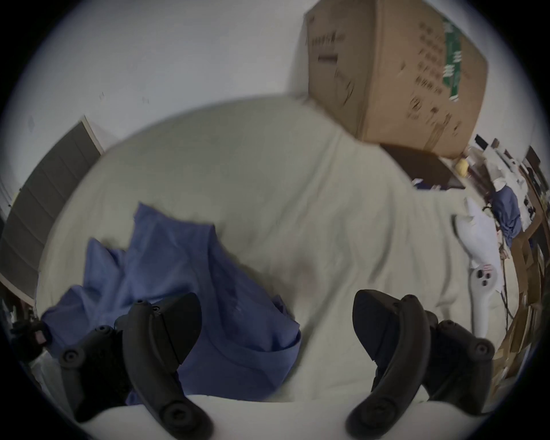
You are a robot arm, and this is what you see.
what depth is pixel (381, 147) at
304 millimetres
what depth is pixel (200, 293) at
148 millimetres
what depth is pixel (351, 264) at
164 millimetres
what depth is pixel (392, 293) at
139 millimetres
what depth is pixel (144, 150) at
389 millimetres
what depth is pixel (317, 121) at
379 millimetres
